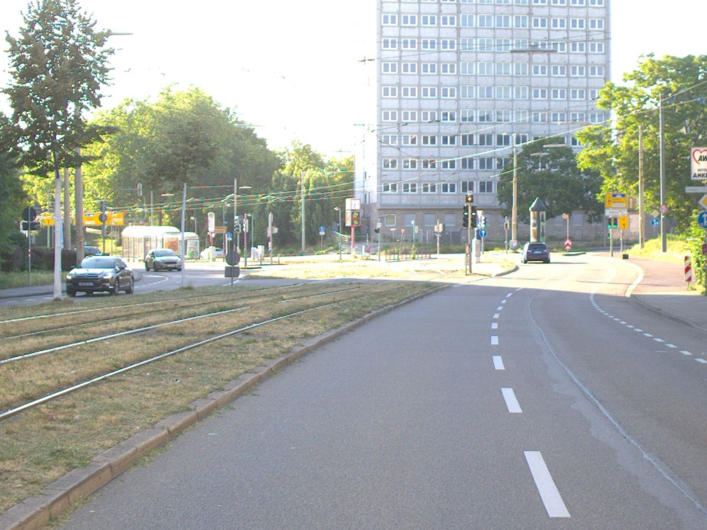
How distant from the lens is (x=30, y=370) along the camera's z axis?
57.2ft

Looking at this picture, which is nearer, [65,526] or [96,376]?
[65,526]

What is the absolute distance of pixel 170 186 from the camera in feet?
188

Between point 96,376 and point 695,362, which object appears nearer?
point 96,376

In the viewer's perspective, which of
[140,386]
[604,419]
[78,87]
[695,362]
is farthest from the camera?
[78,87]

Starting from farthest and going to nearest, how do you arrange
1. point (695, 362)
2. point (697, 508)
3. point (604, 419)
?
1. point (695, 362)
2. point (604, 419)
3. point (697, 508)

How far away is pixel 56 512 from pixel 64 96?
1314 inches

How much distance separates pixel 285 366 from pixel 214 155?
1481 inches

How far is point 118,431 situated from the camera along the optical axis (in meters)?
12.3

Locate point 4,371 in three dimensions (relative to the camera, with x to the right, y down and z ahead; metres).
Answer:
(-3.60, 1.09, 16.98)

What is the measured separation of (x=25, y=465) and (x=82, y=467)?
14.7 inches

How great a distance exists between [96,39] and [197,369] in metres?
26.4

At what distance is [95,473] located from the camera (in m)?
10.1

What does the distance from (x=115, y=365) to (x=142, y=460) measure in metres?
7.35

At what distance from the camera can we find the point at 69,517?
9012 mm

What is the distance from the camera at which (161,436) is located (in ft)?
40.6

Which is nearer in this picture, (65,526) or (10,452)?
(65,526)

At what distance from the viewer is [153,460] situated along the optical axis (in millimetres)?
11450

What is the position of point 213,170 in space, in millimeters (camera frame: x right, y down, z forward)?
(-4911, -3309, 57841)

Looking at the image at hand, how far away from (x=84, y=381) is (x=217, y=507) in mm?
6868

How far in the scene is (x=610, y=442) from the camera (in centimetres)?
1316

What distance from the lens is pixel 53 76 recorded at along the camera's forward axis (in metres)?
43.4

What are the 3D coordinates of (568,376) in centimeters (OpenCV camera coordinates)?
(268, 138, 2049)
